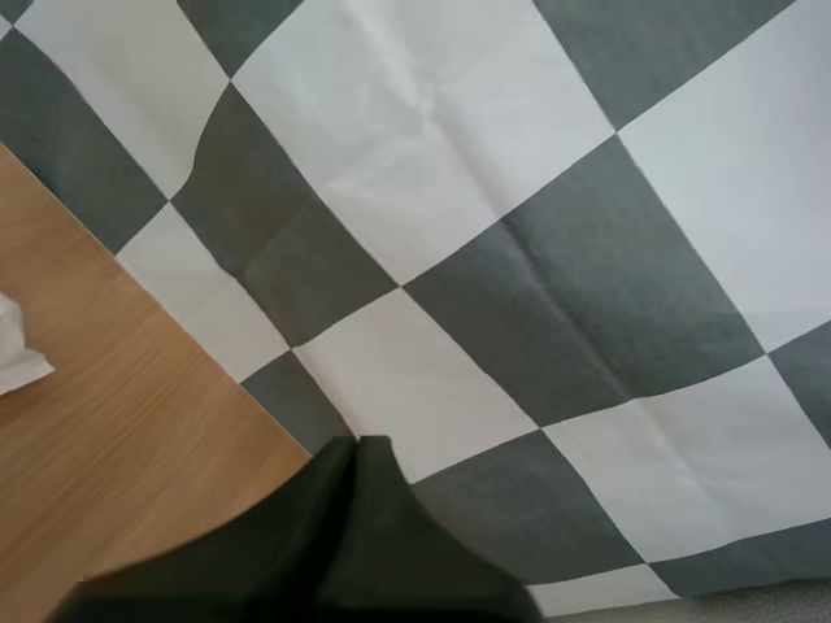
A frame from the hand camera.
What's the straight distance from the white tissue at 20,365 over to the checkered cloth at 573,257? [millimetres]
357

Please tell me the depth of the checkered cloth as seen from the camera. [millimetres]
297

